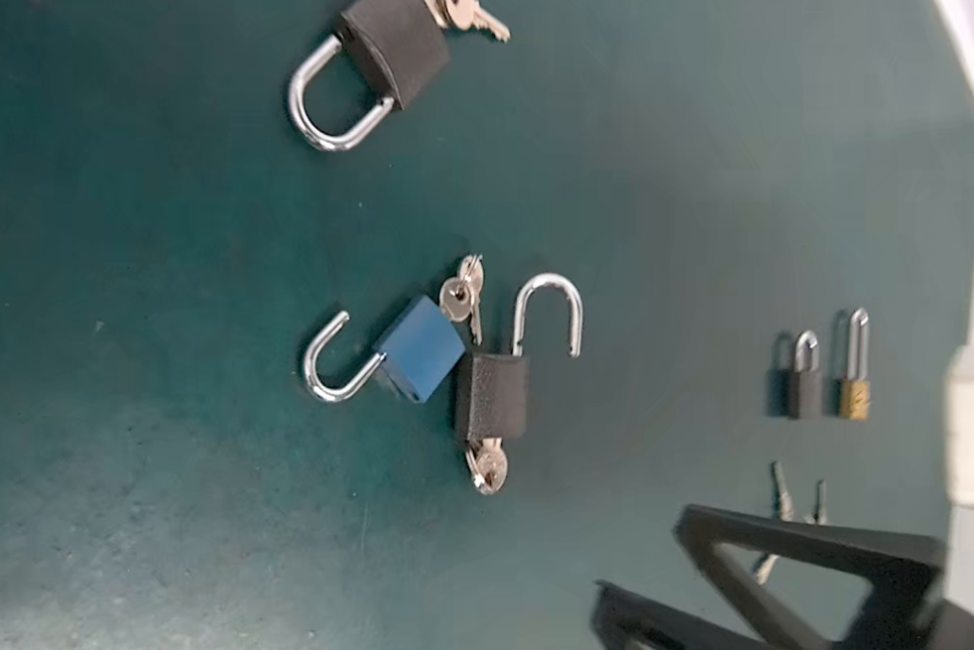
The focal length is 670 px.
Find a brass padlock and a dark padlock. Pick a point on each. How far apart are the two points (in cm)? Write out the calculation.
Brass padlock: pixel (858, 317), depth: about 48.5 cm
Dark padlock: pixel (389, 36), depth: about 20.6 cm
Gap across the image: about 31.6 cm
Depth gap = 48.5 - 20.6 = 27.9 cm
Total distance = sqrt(gap across the image^2 + depth gap^2) = sqrt(31.6^2 + 27.9^2) = 42.2 cm
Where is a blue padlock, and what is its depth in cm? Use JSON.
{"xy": [416, 354], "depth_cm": 21.8}
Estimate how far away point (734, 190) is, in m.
0.37
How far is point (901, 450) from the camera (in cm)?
55.9
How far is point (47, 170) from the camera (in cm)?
15.8
